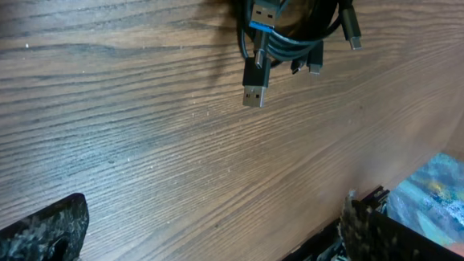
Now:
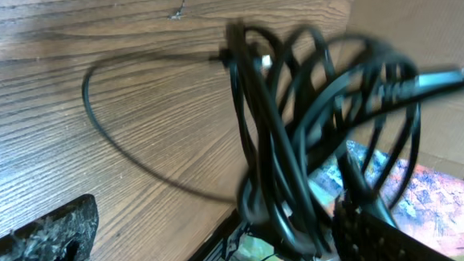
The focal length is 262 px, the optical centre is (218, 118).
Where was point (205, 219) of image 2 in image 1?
[296, 229]
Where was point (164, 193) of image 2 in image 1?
[264, 194]
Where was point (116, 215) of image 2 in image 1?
[217, 207]
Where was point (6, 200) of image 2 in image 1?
[137, 173]
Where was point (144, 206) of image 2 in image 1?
[243, 203]
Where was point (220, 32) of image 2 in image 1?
hidden
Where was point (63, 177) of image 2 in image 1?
[182, 161]
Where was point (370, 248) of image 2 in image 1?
on the gripper
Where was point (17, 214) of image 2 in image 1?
[143, 187]
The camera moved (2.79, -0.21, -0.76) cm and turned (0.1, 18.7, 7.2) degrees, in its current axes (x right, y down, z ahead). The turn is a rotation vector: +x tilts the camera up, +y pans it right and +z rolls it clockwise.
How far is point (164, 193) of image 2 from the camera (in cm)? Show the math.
Match in image 1: (264, 194)
Lens distortion: small
With the camera's turn undone = (264, 194) rotated by (-0.1, -18.7, -7.2) degrees = (187, 193)
Disparity in x = 187 - 164 = 23 px
Pixels from centre = 187 - 218 = -31 px
Depth = (focal length × move right - pixels from centre × move ahead) / disparity = (262 × 2.79 - (-31) × (-0.76)) / 23 = (730.98 - 23.56) / 23 = 707.42 / 23 = 30.8 cm
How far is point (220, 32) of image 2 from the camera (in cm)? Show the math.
Match in image 1: hidden, so can't triangulate
Estimated depth ≈ 29.0 cm
